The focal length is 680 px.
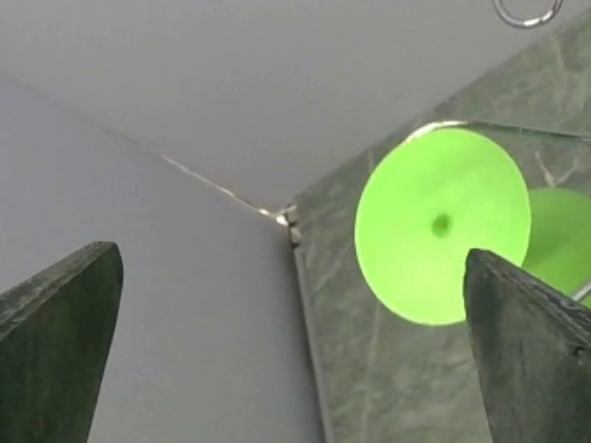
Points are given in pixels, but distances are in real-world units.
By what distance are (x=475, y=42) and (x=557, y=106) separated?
0.343 feet

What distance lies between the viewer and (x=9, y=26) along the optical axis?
0.567 meters

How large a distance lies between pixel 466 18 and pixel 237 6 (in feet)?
0.732

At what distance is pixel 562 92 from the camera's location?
0.635 meters

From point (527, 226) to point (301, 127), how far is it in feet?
1.676

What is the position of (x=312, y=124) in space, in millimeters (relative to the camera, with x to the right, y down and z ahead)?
(18, -106, 733)

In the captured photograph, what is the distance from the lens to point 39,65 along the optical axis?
0.605 metres

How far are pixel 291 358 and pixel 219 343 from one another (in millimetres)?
106

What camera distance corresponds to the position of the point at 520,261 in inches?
9.39

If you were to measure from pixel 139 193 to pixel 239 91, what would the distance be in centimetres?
14.1

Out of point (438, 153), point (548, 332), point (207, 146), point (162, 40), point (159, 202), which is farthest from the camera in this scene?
point (207, 146)

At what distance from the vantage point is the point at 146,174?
27.30 inches

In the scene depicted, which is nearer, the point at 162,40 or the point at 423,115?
the point at 162,40

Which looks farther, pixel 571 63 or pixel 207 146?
pixel 207 146

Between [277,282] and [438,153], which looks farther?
[277,282]

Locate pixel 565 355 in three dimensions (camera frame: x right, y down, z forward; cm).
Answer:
(3.8, 1.9, 9.7)

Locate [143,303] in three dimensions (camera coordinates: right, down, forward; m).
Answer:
(-0.133, 0.071, 0.604)

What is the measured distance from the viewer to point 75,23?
576 millimetres

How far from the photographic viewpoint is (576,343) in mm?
93

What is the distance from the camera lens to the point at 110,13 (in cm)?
57.5

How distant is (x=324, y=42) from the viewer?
2.107ft

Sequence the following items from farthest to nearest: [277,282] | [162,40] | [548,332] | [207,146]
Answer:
1. [277,282]
2. [207,146]
3. [162,40]
4. [548,332]
